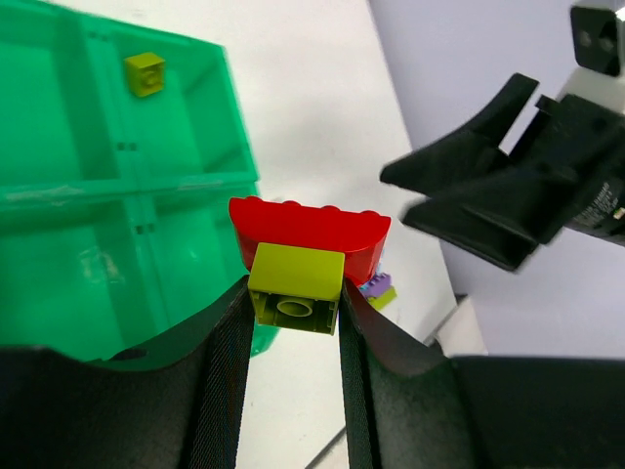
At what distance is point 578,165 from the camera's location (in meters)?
0.208

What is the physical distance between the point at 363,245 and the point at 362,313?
1.53 inches

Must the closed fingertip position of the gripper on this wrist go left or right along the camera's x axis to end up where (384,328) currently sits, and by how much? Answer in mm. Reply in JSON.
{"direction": "right", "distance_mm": 24}

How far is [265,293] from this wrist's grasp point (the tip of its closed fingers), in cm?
1.8

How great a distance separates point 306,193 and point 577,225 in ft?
1.143

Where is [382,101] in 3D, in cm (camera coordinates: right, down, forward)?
(13.8, -26.4, 74.1)

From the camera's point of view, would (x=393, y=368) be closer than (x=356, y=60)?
Yes

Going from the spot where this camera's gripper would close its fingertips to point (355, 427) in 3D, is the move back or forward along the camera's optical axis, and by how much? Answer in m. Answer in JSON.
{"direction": "back", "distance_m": 0.063}

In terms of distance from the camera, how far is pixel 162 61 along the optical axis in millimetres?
373

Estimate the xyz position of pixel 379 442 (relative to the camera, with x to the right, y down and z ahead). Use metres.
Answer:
(0.012, 0.036, 0.066)

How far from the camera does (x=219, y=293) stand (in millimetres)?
415

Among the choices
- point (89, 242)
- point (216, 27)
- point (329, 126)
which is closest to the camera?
point (89, 242)

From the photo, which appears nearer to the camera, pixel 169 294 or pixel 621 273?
pixel 169 294

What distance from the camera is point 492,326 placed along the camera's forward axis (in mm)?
845

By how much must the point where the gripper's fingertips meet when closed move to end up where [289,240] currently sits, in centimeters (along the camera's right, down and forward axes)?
(-0.2, -1.6, -1.0)

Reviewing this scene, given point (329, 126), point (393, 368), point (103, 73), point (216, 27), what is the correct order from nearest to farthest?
point (393, 368) → point (103, 73) → point (216, 27) → point (329, 126)

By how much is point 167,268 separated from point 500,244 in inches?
9.48

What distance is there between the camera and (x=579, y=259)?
0.699m

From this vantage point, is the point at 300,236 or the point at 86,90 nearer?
the point at 300,236

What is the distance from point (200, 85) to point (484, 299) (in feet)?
2.380

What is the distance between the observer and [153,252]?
0.294 meters

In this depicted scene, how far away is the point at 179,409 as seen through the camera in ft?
0.205

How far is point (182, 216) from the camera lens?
0.397 meters

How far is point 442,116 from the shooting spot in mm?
771

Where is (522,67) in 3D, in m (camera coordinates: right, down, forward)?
(0.371, -0.296, 0.662)

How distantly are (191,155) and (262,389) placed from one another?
274mm

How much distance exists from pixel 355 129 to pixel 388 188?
12.3cm
